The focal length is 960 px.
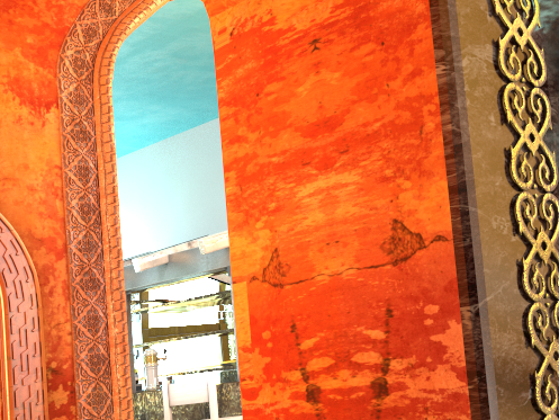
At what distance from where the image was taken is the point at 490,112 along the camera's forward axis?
284cm

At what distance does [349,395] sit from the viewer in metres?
3.03

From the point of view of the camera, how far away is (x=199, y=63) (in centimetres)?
1008

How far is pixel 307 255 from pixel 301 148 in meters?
0.36

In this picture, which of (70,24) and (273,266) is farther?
(70,24)

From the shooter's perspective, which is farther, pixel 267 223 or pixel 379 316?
pixel 267 223

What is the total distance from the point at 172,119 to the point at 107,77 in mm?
6462

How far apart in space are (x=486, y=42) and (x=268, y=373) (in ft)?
4.38

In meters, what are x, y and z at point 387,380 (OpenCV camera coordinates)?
(0.33, 0.52, 2.90)

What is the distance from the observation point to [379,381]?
9.61ft

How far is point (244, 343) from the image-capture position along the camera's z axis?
3460 mm

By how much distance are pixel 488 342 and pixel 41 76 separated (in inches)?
143

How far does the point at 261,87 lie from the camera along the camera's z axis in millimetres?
3436

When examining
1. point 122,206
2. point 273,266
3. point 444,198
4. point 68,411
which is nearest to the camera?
point 444,198

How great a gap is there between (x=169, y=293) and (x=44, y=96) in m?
7.45

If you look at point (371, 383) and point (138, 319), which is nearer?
point (371, 383)

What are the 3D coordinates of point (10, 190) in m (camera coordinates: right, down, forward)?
(-1.36, -0.09, 5.37)

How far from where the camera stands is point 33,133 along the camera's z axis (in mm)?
5507

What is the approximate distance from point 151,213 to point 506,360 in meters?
10.9

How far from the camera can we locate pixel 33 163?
547cm

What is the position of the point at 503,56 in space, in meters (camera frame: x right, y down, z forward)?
(0.68, -0.47, 2.90)

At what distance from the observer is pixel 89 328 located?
5.47 m

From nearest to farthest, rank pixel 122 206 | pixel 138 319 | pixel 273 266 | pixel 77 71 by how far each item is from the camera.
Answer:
pixel 273 266 → pixel 77 71 → pixel 138 319 → pixel 122 206
